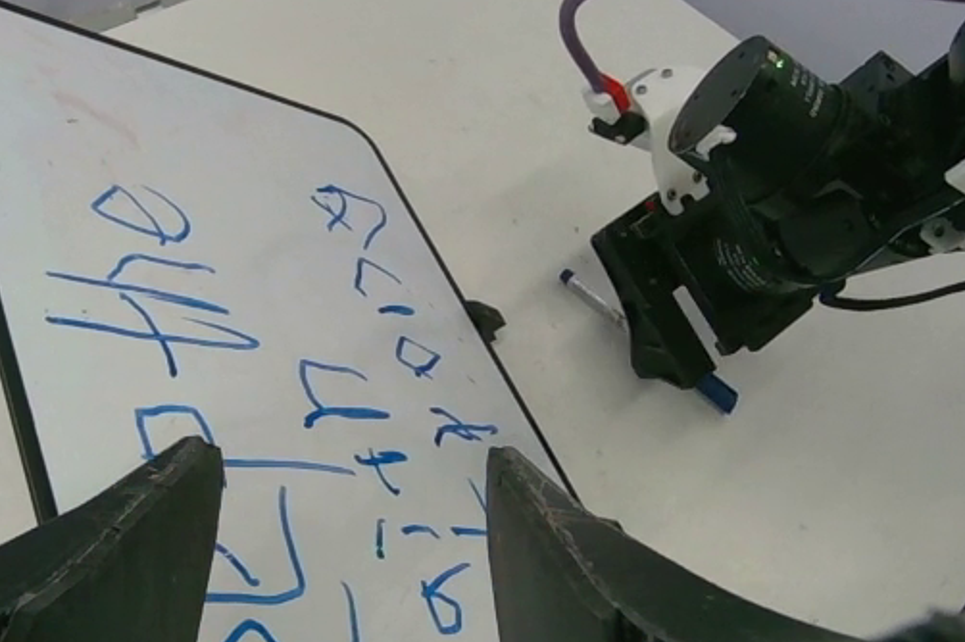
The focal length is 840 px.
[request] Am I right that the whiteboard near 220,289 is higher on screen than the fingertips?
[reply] Yes.
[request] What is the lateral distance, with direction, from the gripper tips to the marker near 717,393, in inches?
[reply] 8.7 in to the right, approximately.
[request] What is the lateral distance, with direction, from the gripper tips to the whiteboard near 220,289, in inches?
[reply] 2.7 in to the left, approximately.
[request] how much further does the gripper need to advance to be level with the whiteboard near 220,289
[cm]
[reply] Close to 18.2 cm.
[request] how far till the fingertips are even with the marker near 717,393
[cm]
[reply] 24.2 cm along the approach axis.
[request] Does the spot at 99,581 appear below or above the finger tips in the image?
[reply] In the image, the spot at 99,581 is below the finger tips.
